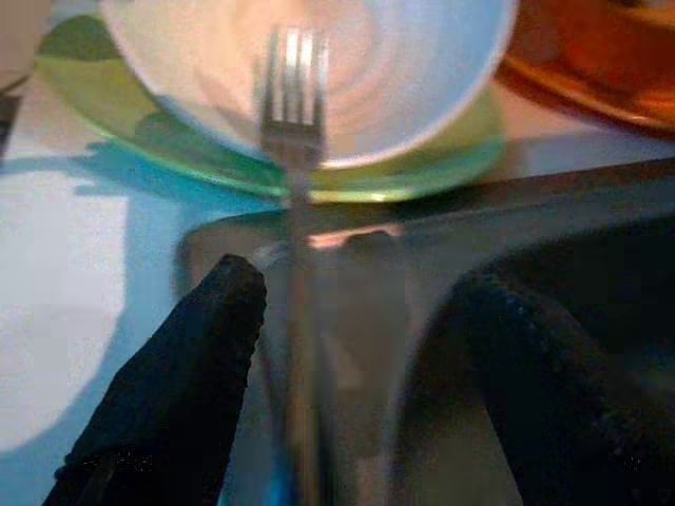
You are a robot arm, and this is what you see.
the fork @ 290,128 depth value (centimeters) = 15.8
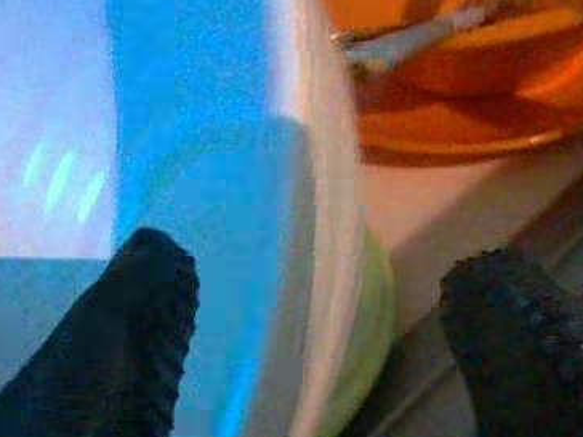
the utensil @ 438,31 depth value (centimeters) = 23.9
